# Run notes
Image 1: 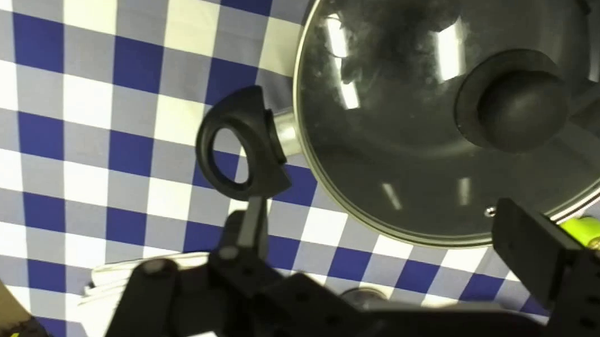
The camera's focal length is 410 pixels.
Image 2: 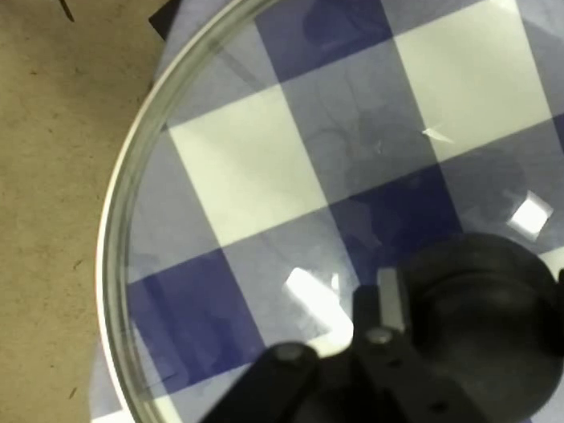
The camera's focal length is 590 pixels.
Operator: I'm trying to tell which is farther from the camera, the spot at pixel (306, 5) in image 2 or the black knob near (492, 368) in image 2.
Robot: It's the spot at pixel (306, 5) in image 2.
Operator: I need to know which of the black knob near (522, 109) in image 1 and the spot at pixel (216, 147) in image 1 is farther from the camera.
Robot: The spot at pixel (216, 147) in image 1, I'd say.
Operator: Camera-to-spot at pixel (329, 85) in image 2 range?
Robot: 202 millimetres, roughly.
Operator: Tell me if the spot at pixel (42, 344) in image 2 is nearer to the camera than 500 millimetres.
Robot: No.
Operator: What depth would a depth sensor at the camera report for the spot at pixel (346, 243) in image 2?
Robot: Its depth is about 209 millimetres.
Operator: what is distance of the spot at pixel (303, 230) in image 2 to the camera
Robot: It's roughly 211 millimetres from the lens.
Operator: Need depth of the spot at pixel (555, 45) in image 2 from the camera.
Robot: Close to 186 millimetres.
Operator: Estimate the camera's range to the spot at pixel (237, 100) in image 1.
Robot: 270 millimetres.
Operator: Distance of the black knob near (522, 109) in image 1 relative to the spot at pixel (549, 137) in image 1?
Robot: About 24 millimetres, straight-line.
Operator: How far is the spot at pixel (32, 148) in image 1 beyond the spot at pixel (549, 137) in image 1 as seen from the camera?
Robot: Something like 176 millimetres.
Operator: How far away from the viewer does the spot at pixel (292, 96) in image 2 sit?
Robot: Roughly 205 millimetres.
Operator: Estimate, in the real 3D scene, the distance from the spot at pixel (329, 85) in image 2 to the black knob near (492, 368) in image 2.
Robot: They're about 106 millimetres apart.
